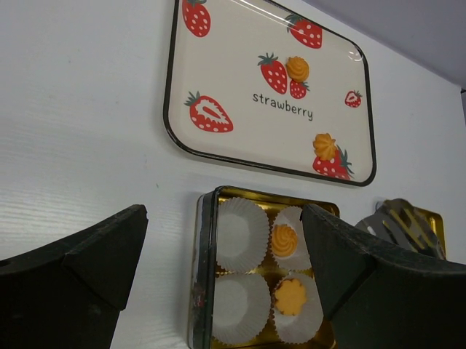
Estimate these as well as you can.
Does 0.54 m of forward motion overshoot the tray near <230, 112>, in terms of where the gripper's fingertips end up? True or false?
true
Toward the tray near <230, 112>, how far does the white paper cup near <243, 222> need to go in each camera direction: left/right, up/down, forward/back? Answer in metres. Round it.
0.02 m left; 0.14 m up; 0.03 m forward
